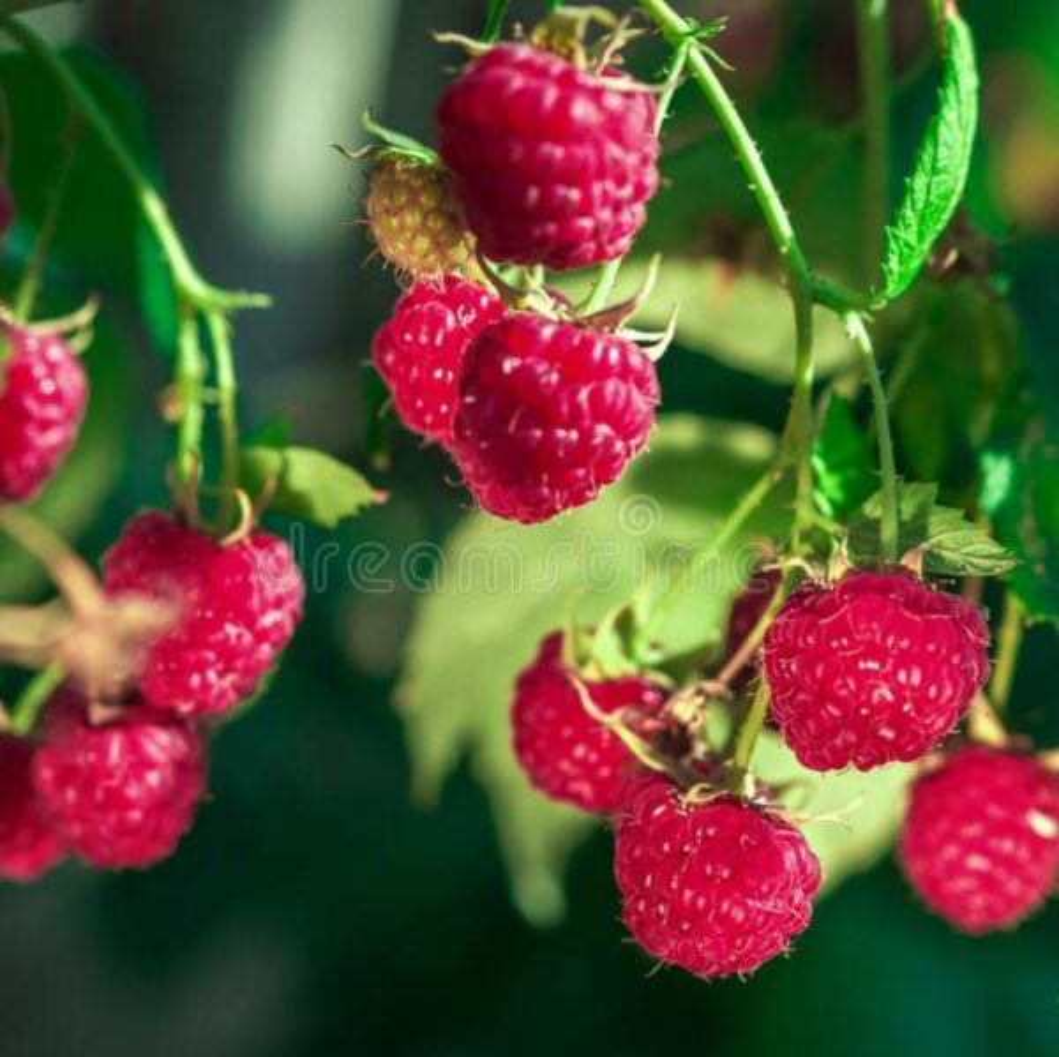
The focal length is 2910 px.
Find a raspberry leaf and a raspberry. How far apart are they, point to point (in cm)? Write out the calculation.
Raspberry leaf: pixel (936, 164), depth ≈ 24.3 cm
Raspberry: pixel (872, 669), depth ≈ 23.7 cm
Offset in the image plane ≈ 4.2 cm
Depth offset = 24.3 − 23.7 = 0.6 cm
Distance = √(offset in the image plane² + depth offset²) = √(4.2² + 0.6²) = 4.2 cm
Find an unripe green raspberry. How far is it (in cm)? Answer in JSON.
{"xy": [415, 217], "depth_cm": 23.3}
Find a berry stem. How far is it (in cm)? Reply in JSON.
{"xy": [881, 431], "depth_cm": 23.6}
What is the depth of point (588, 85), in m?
0.217
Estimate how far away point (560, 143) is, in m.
0.214
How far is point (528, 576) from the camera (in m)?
0.346
